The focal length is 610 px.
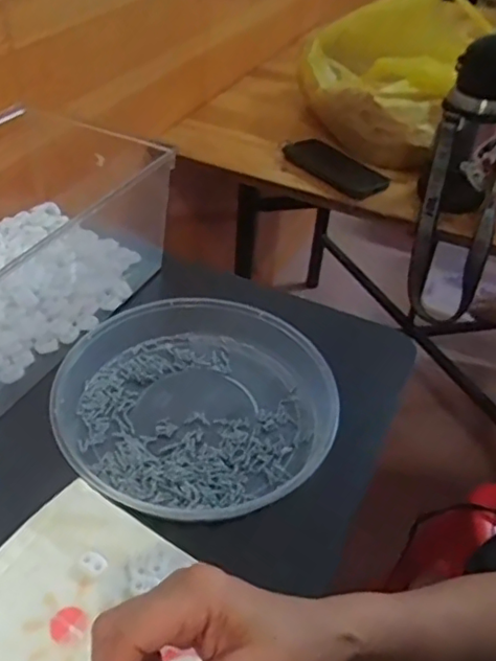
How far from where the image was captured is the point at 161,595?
306 mm

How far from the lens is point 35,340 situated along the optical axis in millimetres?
585

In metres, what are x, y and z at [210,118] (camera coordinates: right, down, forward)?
(-0.074, -0.419, 1.196)

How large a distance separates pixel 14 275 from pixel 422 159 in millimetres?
653

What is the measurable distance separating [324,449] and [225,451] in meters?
0.083

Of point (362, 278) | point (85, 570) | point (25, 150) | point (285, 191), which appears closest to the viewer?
point (85, 570)

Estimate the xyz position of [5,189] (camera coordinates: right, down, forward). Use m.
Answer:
(-0.286, -0.166, 0.708)

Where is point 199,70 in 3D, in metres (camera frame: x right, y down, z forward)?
(-0.091, -0.486, 1.127)

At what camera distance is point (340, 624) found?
0.340 metres

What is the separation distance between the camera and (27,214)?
0.701 meters

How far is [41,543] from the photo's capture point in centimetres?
43.9

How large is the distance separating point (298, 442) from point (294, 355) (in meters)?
0.092

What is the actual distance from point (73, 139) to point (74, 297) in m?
0.318

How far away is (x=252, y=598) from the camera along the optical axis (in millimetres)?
315

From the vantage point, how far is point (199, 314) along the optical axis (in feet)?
2.005

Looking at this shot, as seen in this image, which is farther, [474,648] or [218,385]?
[218,385]

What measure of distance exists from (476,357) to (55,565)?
1523 millimetres

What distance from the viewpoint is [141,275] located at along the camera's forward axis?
2.231 feet

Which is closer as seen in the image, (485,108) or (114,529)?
(114,529)

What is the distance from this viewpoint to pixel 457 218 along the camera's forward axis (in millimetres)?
847

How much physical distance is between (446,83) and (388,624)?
0.833m

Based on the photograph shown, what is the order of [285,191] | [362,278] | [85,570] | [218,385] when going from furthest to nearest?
[362,278], [285,191], [218,385], [85,570]
